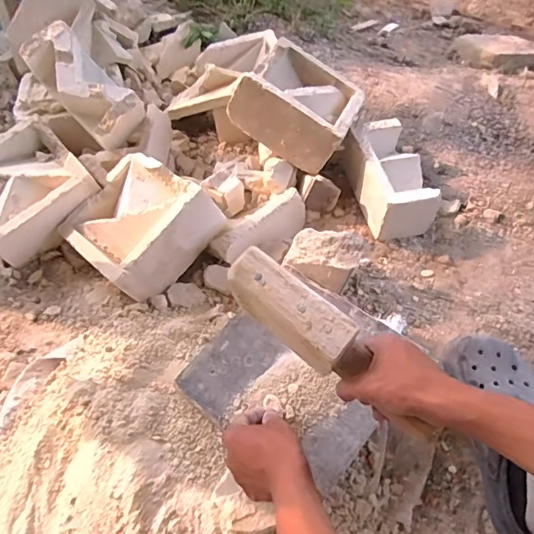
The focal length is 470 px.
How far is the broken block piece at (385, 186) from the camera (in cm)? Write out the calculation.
Opposite edges: (359, 120), (411, 237)
Real size ≈ 23.4 cm
Size in pixels = √((411 − 359)² + (237 − 120)²) = 128 px
Distance from the camera = focal length × real size ÷ size in pixels = 470 × 23.4 ÷ 128 = 85.9 cm
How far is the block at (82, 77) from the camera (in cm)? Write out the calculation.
Opposite edges: (35, 34), (130, 135)
Real size ≈ 25.5 cm
Size in pixels = √((130 − 35)² + (135 − 34)²) = 139 px
Distance from the camera = focal length × real size ÷ size in pixels = 470 × 25.5 ÷ 139 = 86.2 cm
